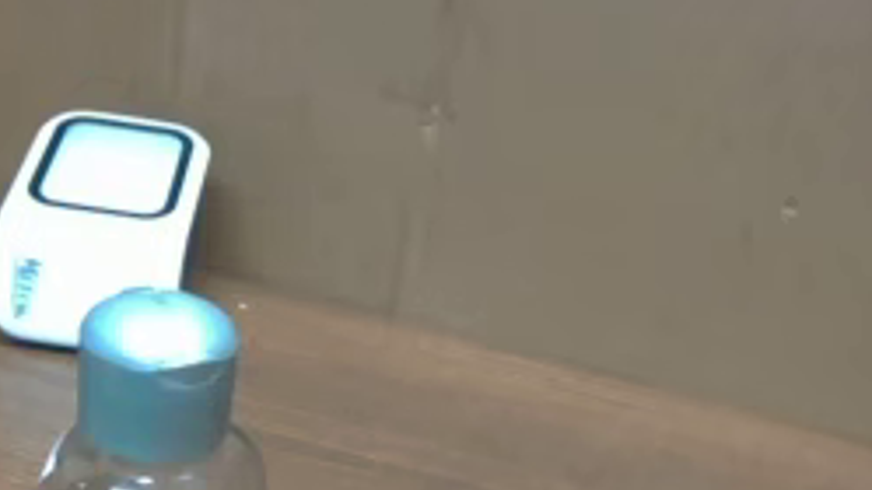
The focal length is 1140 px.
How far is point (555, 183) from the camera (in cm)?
60.9
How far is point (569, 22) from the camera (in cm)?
57.7
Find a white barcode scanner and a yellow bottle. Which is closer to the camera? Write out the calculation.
White barcode scanner: pixel (99, 208), depth ≈ 55.2 cm
Yellow bottle: pixel (155, 484), depth ≈ 22.3 cm
Depths: 22.3 < 55.2
Closer to the camera: yellow bottle
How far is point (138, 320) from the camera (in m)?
0.22
